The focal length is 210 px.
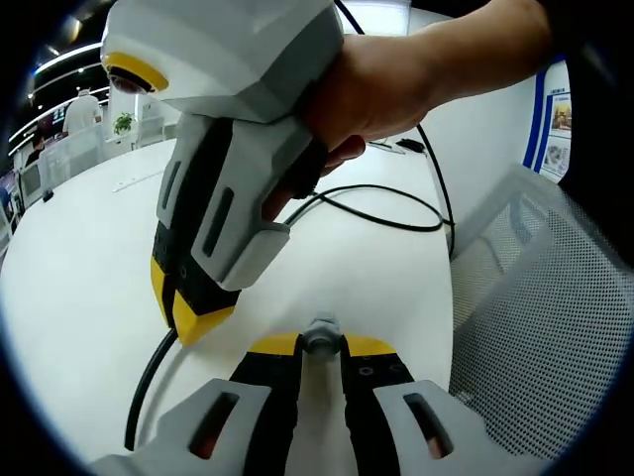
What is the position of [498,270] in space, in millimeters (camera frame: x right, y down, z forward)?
(220, 36, 186)

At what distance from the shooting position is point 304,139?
5.6 centimetres

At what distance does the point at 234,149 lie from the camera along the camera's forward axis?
0.058 m

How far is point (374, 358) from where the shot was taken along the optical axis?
0.078 metres

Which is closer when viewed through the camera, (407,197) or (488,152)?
(407,197)

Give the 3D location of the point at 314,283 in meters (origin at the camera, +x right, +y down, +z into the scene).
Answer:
(-0.005, 0.036, 0.177)

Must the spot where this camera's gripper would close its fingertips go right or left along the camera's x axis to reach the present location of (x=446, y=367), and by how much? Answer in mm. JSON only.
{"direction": "right", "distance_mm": 92}

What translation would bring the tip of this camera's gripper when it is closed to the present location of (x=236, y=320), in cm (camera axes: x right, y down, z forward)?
(-6.3, -0.1, 1.8)

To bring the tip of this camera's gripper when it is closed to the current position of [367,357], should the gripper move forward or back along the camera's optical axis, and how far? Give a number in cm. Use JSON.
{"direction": "back", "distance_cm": 3.6}

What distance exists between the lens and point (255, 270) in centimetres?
7.6

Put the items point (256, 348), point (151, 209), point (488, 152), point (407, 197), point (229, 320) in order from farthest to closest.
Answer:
1. point (488, 152)
2. point (407, 197)
3. point (151, 209)
4. point (229, 320)
5. point (256, 348)

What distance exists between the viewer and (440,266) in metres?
0.222

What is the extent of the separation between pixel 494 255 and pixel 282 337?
27.0 centimetres

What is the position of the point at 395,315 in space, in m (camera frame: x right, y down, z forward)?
(0.062, 0.062, 0.157)

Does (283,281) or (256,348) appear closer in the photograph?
(256,348)

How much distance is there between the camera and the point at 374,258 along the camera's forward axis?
0.218 meters

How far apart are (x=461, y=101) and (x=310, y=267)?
2.388 m

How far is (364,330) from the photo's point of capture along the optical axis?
14.3 cm

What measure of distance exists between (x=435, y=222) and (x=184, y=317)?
36.6cm

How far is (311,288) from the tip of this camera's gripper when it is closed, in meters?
0.061

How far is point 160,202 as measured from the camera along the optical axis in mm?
83

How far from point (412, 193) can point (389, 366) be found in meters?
0.435

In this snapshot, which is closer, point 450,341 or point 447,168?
point 450,341

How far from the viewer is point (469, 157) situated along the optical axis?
5.515 feet

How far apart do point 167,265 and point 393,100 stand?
0.410ft

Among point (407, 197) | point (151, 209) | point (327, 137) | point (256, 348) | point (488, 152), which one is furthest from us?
point (488, 152)

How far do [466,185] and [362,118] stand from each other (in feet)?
8.078
